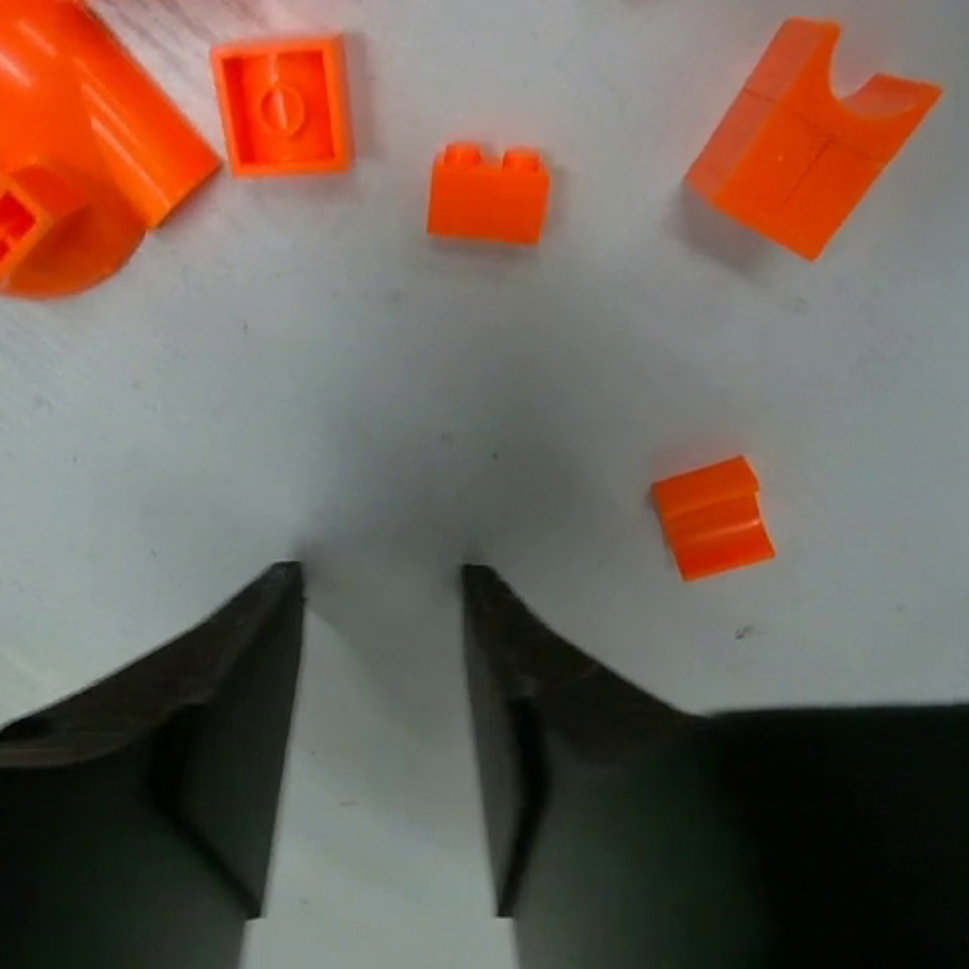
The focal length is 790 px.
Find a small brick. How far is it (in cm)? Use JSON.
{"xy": [487, 194], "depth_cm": 10.6}
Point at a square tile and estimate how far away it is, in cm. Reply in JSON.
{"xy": [283, 103], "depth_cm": 10.2}
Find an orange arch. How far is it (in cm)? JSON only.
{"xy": [808, 134], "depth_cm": 9.2}
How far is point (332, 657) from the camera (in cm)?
16.3
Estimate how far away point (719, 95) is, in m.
0.104
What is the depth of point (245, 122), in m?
0.103
